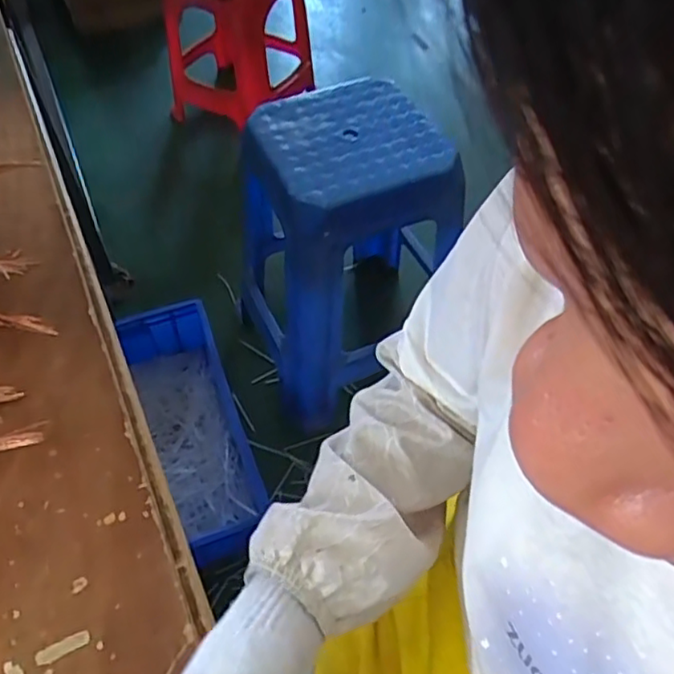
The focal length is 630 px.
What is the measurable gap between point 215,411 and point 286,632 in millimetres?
969

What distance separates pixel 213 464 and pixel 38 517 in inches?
30.77

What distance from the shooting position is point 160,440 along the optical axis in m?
1.290

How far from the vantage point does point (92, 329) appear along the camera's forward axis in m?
0.554

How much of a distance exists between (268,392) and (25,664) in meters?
0.973

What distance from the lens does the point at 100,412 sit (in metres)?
0.502

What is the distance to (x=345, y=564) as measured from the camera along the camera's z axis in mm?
356

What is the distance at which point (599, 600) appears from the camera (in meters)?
0.266

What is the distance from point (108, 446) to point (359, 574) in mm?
234

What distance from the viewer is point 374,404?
1.494 feet

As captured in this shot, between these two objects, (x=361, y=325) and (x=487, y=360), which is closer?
(x=487, y=360)

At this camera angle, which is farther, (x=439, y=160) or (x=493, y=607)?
(x=439, y=160)

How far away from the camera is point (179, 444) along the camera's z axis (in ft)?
4.096

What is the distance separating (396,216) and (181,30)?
1.585 m

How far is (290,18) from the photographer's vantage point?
2324 mm

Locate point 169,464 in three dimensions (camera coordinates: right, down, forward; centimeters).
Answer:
(-32.1, 24.4, 121.7)

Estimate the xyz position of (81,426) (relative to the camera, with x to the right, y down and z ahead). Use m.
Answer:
(-0.197, 0.069, 0.490)

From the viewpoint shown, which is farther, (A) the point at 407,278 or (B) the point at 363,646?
(A) the point at 407,278

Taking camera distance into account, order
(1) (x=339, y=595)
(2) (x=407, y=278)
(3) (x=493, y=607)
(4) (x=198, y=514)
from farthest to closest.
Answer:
(2) (x=407, y=278) > (4) (x=198, y=514) > (1) (x=339, y=595) > (3) (x=493, y=607)

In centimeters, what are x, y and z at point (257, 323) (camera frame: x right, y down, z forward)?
(-20.1, -3.3, 159.4)

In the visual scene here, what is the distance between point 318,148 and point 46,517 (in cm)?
76.5

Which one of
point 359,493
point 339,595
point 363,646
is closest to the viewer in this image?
point 339,595

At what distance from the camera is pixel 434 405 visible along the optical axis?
0.433 m
